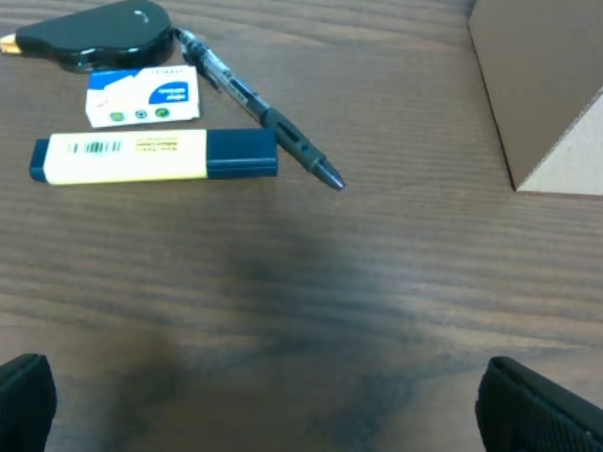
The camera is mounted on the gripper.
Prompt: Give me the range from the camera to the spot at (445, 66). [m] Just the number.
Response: 0.281

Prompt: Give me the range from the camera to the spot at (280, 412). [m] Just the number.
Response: 0.176

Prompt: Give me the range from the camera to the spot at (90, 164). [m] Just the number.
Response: 0.206

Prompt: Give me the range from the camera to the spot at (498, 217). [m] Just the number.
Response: 0.230

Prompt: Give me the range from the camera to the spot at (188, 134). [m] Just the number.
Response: 0.217

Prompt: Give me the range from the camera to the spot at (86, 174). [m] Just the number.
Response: 0.206

